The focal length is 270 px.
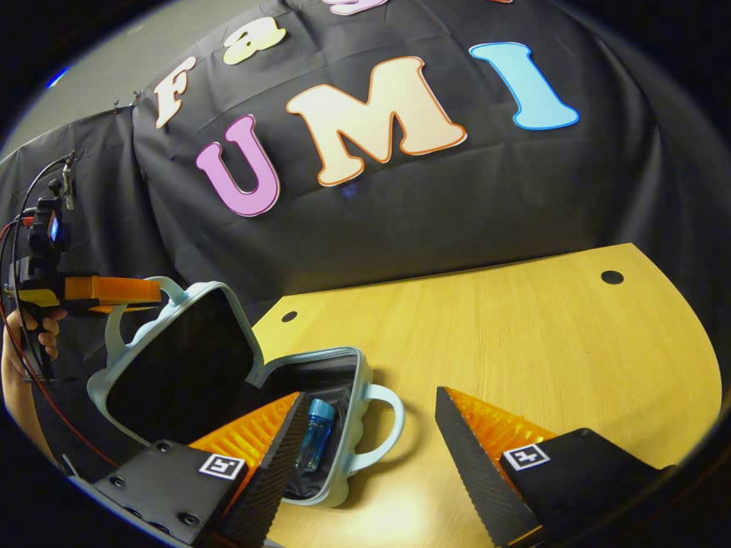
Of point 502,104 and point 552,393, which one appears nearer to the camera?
point 552,393

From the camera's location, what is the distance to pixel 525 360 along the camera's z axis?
0.358m

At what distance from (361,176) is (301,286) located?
0.413 meters

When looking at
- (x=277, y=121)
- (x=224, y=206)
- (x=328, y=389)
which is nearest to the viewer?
(x=328, y=389)

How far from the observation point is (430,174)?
1.818 feet

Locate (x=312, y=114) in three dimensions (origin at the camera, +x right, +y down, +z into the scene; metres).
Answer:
(-0.130, -0.449, 0.541)

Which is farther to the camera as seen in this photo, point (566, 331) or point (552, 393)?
point (566, 331)

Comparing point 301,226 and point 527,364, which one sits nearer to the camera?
point 527,364

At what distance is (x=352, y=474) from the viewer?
0.245 m

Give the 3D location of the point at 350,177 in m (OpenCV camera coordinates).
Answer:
(-0.035, -0.262, 0.598)

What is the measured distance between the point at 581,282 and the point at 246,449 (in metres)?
0.654

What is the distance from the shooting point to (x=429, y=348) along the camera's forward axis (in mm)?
468

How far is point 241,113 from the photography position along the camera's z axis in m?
0.562

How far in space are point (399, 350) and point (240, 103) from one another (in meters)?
0.836

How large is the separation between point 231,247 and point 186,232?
22.3 cm

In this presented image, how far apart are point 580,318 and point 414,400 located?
0.354m

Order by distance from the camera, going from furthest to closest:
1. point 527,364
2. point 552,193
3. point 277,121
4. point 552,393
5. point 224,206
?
point 224,206
point 277,121
point 552,193
point 527,364
point 552,393

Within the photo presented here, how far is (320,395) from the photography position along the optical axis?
415mm

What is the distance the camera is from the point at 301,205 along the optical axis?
2.172ft

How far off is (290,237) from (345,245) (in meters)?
0.159

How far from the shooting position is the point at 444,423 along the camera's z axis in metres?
0.117

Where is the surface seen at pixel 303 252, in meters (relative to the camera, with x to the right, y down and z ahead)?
(-0.173, -0.068, 0.734)

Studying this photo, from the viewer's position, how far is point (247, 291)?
86.2 centimetres
